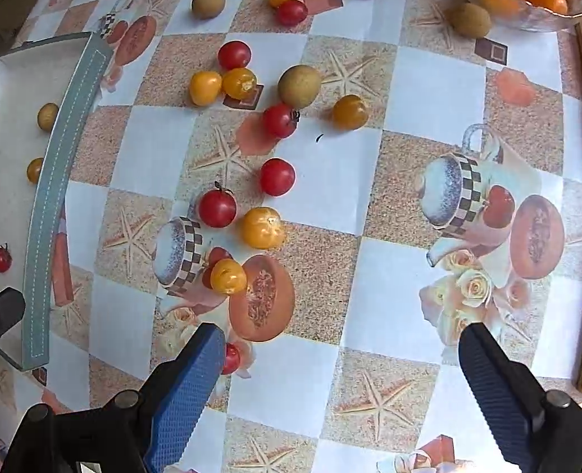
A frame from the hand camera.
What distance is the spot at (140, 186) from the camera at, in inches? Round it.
9

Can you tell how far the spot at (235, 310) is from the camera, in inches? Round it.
8

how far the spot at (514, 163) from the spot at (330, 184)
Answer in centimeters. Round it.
12

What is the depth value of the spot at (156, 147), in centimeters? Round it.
23

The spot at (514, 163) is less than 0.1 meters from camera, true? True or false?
False

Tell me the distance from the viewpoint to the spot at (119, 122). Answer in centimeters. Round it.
24

